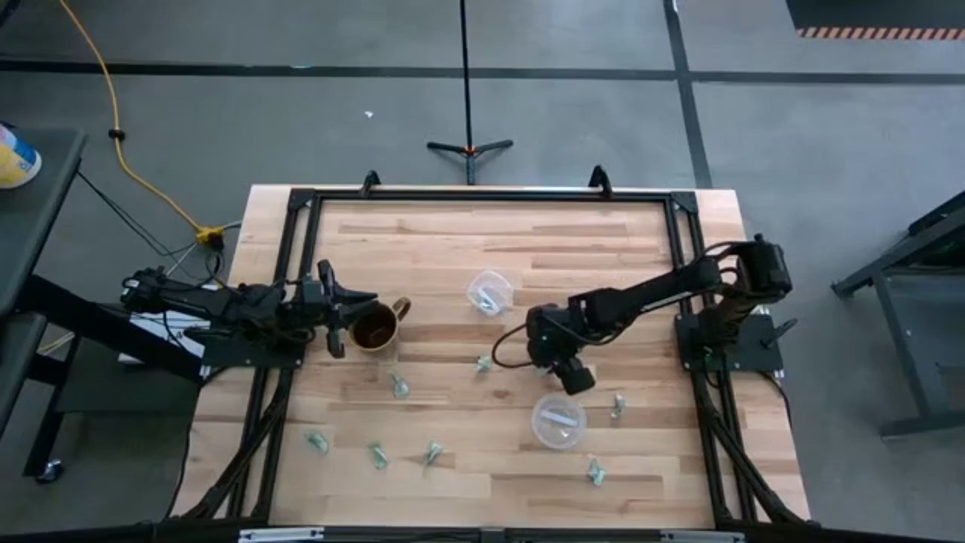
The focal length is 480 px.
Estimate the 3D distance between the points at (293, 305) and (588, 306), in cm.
51.8
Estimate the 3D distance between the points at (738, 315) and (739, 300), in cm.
14.6
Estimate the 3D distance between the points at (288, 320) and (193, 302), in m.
0.178
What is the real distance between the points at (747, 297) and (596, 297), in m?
0.227
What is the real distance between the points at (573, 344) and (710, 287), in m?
0.286
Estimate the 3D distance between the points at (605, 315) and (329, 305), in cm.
48.6
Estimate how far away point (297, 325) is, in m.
0.853
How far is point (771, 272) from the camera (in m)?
0.674
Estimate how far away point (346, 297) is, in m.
0.896
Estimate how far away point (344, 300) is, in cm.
90.7
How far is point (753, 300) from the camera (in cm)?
69.4
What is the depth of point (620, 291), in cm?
79.2
